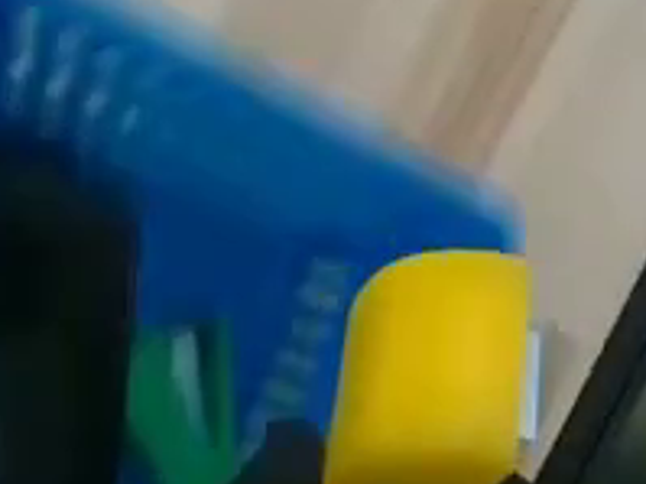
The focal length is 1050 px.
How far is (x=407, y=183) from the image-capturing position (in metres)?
0.185

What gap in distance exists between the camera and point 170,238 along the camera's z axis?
219 mm

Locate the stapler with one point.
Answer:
(1, 459)

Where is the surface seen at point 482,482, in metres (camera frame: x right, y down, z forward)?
(0.013, 0.020, 0.089)

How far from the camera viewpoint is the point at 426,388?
89mm

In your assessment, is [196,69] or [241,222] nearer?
[196,69]

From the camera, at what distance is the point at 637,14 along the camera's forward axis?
0.288m

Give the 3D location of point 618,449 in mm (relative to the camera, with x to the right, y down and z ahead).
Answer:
(85, 60, 303)

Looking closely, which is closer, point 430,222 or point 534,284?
point 430,222

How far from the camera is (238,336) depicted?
230 millimetres

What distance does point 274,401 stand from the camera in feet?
0.776

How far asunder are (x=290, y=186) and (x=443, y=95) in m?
0.076

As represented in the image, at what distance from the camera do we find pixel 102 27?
0.153 m

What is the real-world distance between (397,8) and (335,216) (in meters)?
0.069

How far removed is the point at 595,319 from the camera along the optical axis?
293 mm

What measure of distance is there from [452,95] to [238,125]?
0.321 feet

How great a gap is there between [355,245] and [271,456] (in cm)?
11.6

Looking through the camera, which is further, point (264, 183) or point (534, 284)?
point (534, 284)
